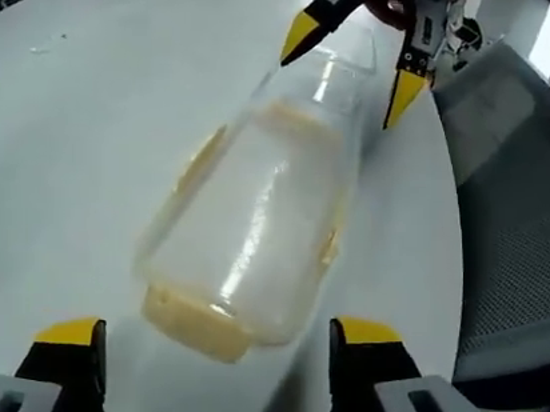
estimated 3D distance, the surface at [134, 407] to the surface at [453, 335]: 22.1cm
the surface at [303, 243] depth from viewpoint: 18.9cm
the surface at [51, 184] depth: 16.7cm
proximity winner the surface at [60, 382] vs the surface at [299, 222]: The surface at [60, 382]
the surface at [10, 310] depth: 11.1cm
